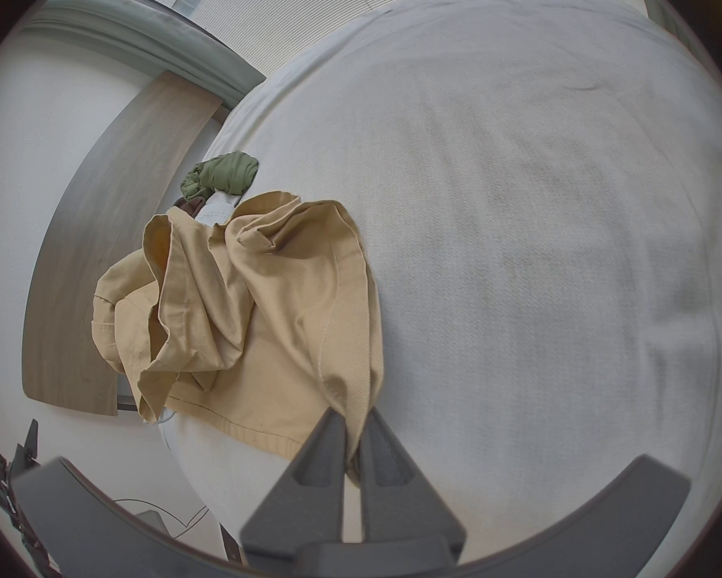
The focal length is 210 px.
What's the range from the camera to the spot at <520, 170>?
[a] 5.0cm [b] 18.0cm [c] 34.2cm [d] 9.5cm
[d]
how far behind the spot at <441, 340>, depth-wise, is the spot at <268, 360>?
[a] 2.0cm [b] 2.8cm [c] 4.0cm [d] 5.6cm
[c]
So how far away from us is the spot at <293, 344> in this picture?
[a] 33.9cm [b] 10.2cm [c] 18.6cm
[b]
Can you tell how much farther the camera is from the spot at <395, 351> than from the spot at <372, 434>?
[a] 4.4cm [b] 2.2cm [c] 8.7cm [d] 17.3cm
[a]
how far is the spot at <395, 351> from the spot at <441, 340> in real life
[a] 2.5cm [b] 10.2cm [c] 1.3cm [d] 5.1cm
[a]
